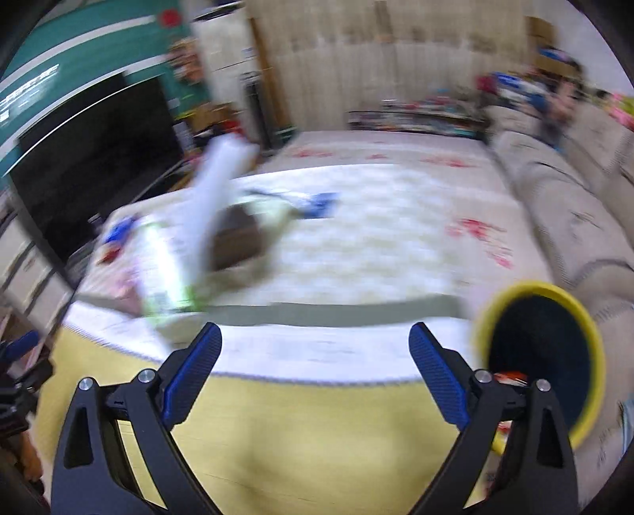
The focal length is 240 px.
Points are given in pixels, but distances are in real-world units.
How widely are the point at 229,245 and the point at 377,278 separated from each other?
142 mm

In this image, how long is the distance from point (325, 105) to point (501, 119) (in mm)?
1802

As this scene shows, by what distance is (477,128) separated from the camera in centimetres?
162.6

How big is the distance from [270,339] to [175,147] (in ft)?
6.750

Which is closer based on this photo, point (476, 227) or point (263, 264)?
point (263, 264)

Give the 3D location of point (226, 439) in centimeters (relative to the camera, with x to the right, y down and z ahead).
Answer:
(-6.9, 14.1, 14.3)

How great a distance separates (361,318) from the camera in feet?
0.662

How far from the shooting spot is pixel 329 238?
0.271 m

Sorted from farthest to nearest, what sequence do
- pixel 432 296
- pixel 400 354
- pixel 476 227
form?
1. pixel 476 227
2. pixel 432 296
3. pixel 400 354

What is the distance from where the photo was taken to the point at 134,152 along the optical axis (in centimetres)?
130.0

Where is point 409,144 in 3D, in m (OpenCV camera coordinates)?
(0.762, -0.925, 1.683)

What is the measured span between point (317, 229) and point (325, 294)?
3.47 inches

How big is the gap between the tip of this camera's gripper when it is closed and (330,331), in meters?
0.074

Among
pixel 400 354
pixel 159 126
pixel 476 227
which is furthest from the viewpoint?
pixel 159 126

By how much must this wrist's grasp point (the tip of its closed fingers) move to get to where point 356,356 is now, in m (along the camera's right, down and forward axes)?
(0.032, 0.040, 0.050)

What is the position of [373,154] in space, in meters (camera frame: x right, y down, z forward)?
(0.426, -0.768, 1.621)

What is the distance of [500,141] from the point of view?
3.833 feet

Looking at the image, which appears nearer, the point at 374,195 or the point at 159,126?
the point at 374,195

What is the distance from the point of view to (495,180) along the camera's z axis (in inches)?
46.81

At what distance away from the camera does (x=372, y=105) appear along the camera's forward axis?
2177 mm

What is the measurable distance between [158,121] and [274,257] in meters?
1.969

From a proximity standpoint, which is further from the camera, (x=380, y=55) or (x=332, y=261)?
(x=380, y=55)

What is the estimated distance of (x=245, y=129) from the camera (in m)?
2.132

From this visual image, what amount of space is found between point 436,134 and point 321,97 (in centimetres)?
127.0

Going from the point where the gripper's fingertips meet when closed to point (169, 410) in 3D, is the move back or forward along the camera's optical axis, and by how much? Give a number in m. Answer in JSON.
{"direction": "back", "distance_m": 0.074}

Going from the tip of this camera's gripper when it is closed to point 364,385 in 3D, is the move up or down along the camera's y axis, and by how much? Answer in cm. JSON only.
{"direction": "down", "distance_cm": 5.7}

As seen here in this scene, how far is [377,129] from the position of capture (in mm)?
2020
